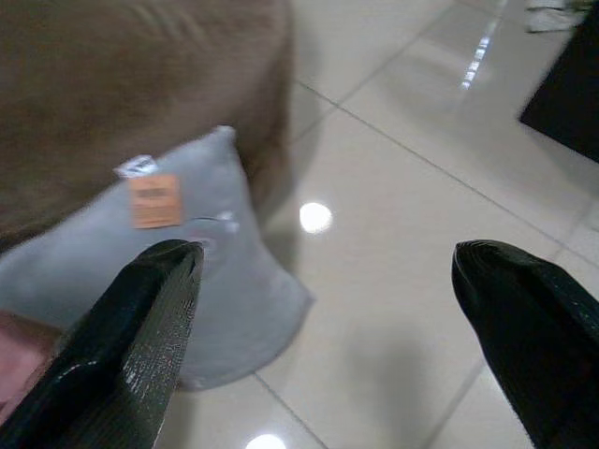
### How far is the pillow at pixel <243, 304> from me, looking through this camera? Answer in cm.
Depth: 47.2 cm.

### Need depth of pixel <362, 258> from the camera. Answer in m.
Its depth is about 0.733 m.

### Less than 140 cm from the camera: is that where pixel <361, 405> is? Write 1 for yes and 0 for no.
1

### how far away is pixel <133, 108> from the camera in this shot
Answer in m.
That's 0.409 m.

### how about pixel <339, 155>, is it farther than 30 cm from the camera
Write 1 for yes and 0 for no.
1

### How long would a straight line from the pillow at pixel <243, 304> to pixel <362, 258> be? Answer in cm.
Looks like 32.7 cm.

